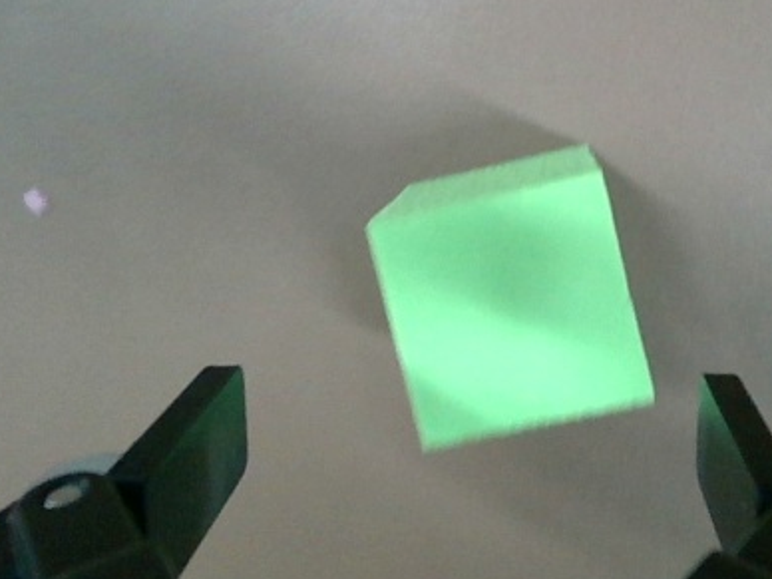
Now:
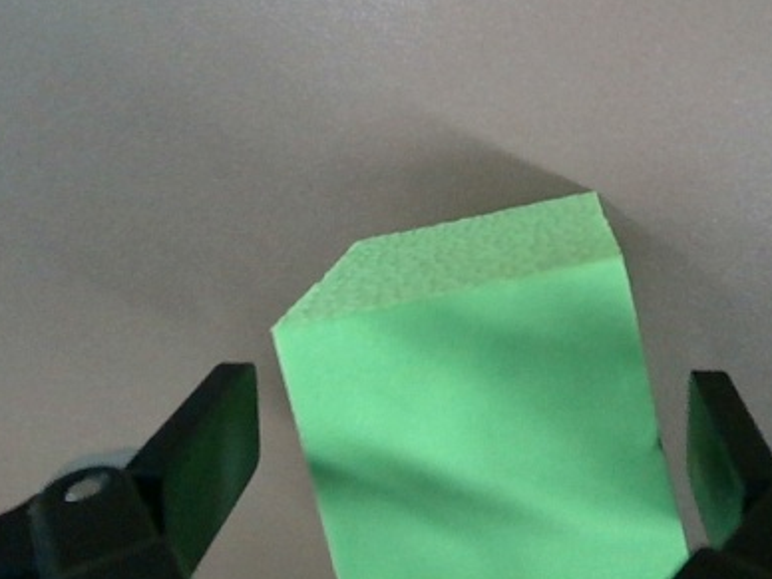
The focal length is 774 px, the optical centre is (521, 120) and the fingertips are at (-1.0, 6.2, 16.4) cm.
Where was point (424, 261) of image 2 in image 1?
[463, 187]
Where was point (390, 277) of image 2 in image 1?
[441, 196]
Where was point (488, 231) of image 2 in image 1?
[508, 169]
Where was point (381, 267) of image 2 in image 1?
[434, 191]
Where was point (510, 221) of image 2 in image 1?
[523, 163]
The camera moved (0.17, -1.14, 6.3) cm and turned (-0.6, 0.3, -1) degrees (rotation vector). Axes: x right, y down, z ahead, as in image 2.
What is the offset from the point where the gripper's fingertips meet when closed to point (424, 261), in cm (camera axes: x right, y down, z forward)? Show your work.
Same point in image 1: (463, 187)
Lens distortion: small
With the camera's turn undone = (463, 187) rotated by (0.6, -0.3, 1) degrees = (458, 178)
Disparity in y = 178 − 261 = -83 px
Pixels from centre = 178 − 120 = 58 px
Depth = (focal length × move down − pixels from centre × move ahead) / disparity = (774 × (-1.14) − 58 × 6.3) / (-83) = (-882.36 − 365.4) / (-83) = -1247.76 / (-83) = 15.0 cm
Right of the camera = (x − centre x) × depth / focal length = (424 − 521) × 15.0 / 774 = -1.9 cm
Down from the camera = (y − centre y) × depth / focal length = (261 − 120) × 15.0 / 774 = 2.7 cm
From the fingertips = (right, down, depth) − fingertips = (-1.9, 2.7, 15.0) − (-1.0, 6.2, 16.4) = (-0.9, -3.5, -1.4) cm
Between the fingers? no
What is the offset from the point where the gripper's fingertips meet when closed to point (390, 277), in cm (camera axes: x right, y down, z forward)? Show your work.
Same point in image 1: (441, 196)
Lens distortion: small
With the camera's turn undone = (441, 196) rotated by (0.6, -0.3, 1) degrees = (436, 186)
Disparity in y = 186 − 277 = -91 px
Pixels from centre = 186 − 120 = 66 px
Depth = (focal length × move down − pixels from centre × move ahead) / disparity = (774 × (-1.14) − 66 × 6.3) / (-91) = (-882.36 − 415.8) / (-91) = -1298.16 / (-91) = 14.3 cm
Right of the camera = (x − centre x) × depth / focal length = (390 − 521) × 14.3 / 774 = -2.4 cm
Down from the camera = (y − centre y) × depth / focal length = (277 − 120) × 14.3 / 774 = 2.9 cm
From the fingertips = (right, down, depth) − fingertips = (-2.4, 2.9, 14.3) − (-1.0, 6.2, 16.4) = (-1.4, -3.3, -2.1) cm
Between the fingers? no
